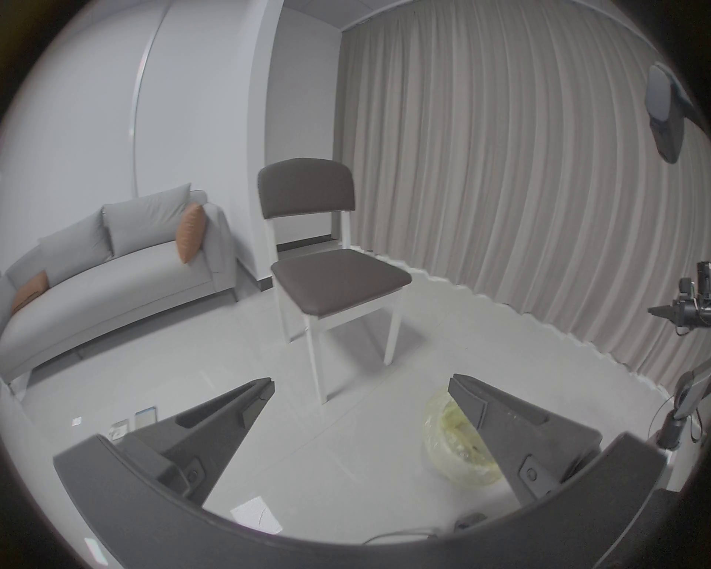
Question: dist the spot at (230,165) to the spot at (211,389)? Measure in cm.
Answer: Roughly 137.7 centimeters in a straight line.

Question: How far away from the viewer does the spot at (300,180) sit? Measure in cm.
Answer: Maybe 62.1 centimeters.

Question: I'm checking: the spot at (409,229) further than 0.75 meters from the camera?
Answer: yes

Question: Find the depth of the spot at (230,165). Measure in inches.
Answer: Close to 41.5 inches.

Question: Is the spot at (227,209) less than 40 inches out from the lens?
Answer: no

